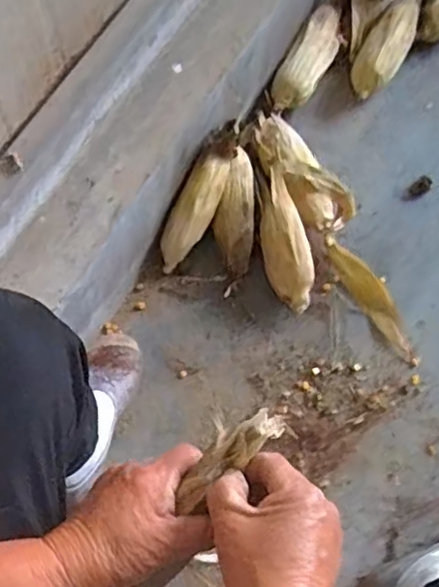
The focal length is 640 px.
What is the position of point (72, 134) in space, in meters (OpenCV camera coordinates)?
(-0.153, -0.162, 0.682)

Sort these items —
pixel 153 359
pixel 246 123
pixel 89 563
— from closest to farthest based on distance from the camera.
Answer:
pixel 89 563
pixel 153 359
pixel 246 123

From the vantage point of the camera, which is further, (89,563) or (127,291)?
(127,291)

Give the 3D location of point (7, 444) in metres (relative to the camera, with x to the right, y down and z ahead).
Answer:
(-0.131, 0.093, 0.384)

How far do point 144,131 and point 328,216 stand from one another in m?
0.275

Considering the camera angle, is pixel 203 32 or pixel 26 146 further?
pixel 203 32

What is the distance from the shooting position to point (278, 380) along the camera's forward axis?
85.1 cm

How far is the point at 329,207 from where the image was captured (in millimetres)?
880

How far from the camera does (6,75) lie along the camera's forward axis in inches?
23.67

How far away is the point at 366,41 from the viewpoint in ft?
3.193

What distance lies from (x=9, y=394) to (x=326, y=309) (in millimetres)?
566

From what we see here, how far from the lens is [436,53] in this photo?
39.34 inches

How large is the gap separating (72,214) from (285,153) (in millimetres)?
292

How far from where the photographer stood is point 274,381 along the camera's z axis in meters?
0.850

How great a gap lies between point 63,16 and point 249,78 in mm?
280

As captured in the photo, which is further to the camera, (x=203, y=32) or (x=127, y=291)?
(x=127, y=291)

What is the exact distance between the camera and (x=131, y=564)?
36.0 centimetres

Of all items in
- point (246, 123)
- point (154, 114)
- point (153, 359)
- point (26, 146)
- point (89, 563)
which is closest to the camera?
point (89, 563)

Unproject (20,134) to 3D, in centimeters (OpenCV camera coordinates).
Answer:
(-20.0, -15.8, 66.1)

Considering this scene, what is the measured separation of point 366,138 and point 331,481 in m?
0.493

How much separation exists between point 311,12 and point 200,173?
307 millimetres

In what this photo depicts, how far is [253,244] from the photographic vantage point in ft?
2.881

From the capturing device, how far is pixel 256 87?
0.908 meters
